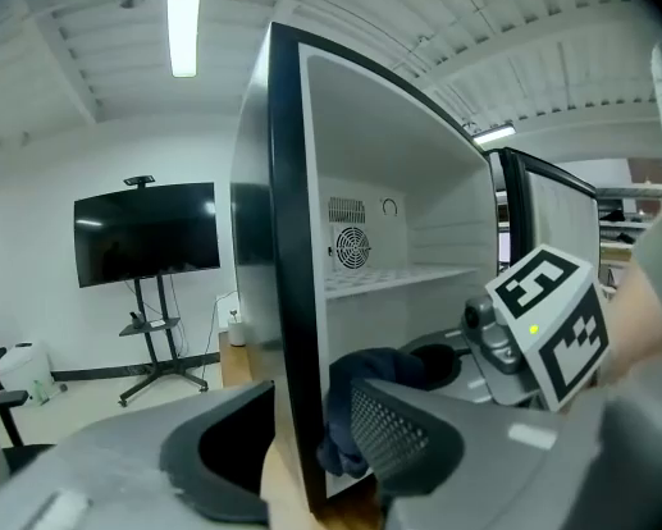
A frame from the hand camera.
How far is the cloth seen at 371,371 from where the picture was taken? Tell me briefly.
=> That's 0.127 m.
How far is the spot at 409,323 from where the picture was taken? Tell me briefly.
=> That's 0.474 m.
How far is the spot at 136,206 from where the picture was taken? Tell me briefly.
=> That's 1.062 m.
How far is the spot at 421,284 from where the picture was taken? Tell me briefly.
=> That's 0.443 m.
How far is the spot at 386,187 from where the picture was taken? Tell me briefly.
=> That's 0.428 m.
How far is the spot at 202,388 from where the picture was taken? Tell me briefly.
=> That's 1.258 m.
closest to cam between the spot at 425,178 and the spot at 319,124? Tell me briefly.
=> The spot at 319,124 is the nearer one.
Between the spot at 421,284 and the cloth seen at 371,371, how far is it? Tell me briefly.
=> The distance is about 0.368 m.
